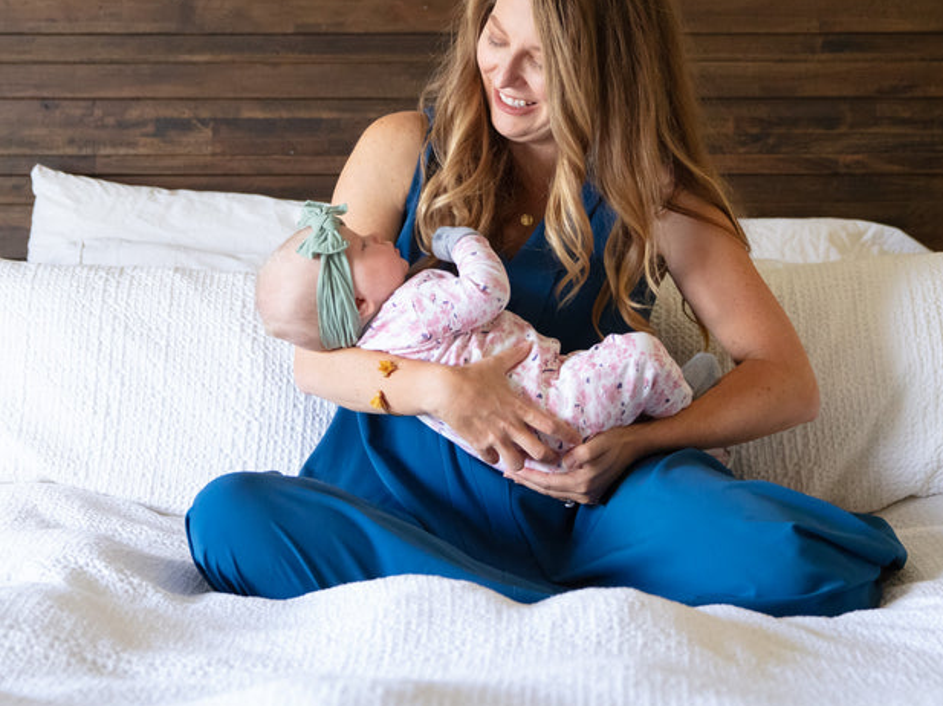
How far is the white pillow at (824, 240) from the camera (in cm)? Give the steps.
Opposite edges: (749, 242), (919, 242)
Real size ≈ 28.3 cm
Size in the image = 919 − 749 = 170 px
Focal length ≈ 1310 px
Depth = focal length × real size / size in the image = 1310 × 28.3 / 170 = 218.1 cm
